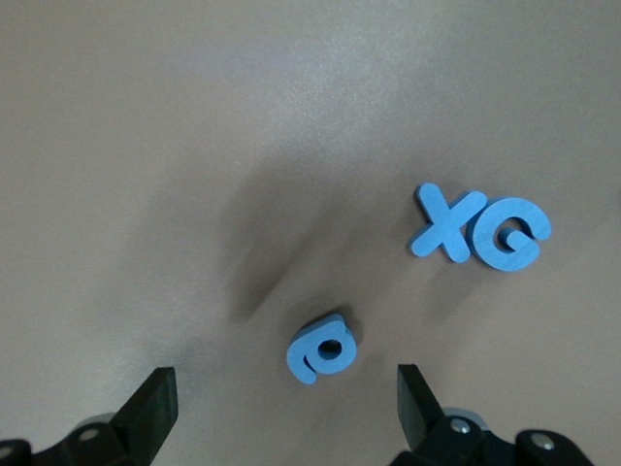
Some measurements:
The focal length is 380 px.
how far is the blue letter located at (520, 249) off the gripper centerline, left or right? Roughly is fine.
4 inches to the right, approximately.

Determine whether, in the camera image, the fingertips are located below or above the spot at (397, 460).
In the camera image, the fingertips are above the spot at (397, 460).

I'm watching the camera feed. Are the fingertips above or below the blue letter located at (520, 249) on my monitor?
The fingertips appear below the blue letter located at (520, 249) in the camera image.

